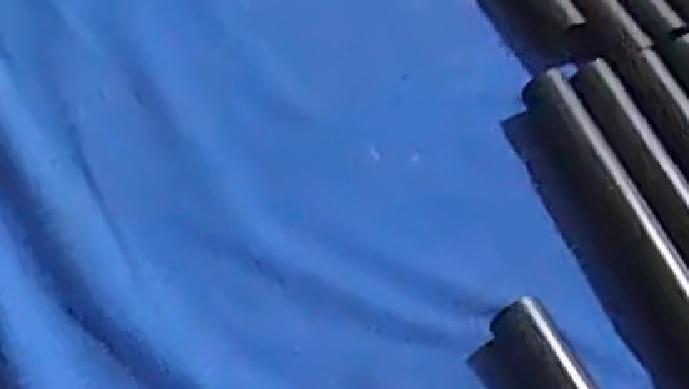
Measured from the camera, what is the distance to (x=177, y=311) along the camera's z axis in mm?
451

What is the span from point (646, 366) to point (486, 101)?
16.5 centimetres

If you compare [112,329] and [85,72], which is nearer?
[112,329]

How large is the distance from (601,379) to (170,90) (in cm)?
25.1

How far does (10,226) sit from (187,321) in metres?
0.091

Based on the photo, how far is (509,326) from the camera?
0.446m

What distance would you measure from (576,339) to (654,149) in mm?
112

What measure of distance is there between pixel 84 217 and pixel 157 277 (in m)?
0.047

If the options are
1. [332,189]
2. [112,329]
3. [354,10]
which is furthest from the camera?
[354,10]

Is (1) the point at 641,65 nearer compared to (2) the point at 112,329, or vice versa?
(2) the point at 112,329

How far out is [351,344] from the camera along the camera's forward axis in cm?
44.5

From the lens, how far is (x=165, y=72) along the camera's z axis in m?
0.541

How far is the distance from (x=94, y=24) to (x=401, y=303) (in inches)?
8.86

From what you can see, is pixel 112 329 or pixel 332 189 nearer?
pixel 112 329

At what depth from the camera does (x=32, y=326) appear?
0.435m

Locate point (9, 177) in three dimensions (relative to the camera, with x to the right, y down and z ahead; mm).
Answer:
(-151, -7, 487)

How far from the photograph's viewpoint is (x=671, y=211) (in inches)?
18.83

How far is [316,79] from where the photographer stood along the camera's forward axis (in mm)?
547

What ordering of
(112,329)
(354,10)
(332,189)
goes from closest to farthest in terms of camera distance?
(112,329) < (332,189) < (354,10)

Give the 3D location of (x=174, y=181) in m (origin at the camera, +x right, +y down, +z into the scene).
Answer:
(-0.079, -0.006, 0.497)

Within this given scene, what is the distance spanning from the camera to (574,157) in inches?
19.79

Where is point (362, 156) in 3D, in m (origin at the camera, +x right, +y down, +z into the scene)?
(0.009, -0.018, 0.519)

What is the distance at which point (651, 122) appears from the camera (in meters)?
0.514
